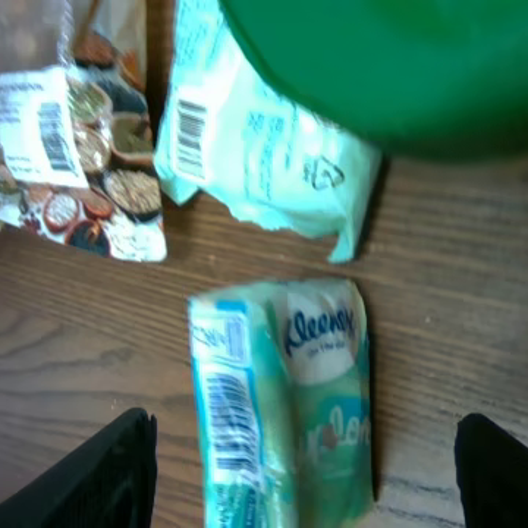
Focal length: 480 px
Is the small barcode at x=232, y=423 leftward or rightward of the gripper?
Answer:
left
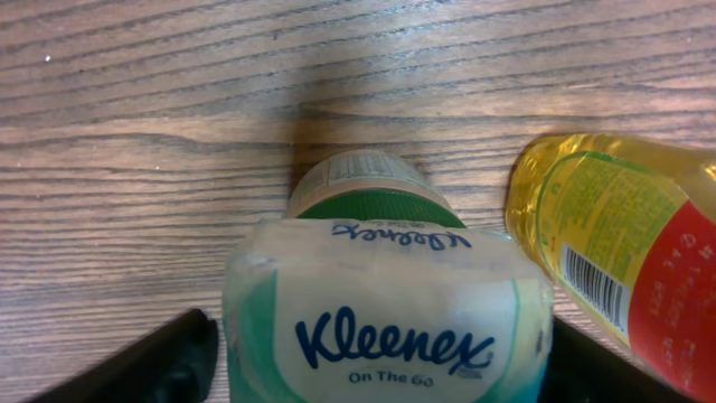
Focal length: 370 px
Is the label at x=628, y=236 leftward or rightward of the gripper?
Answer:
right
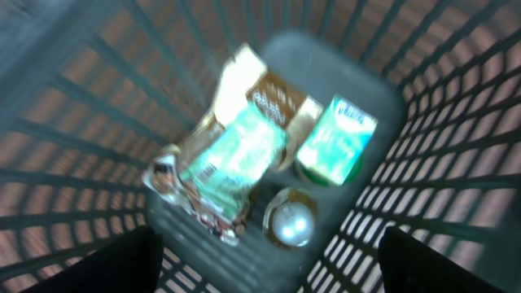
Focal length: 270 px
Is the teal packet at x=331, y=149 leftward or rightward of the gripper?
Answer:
right
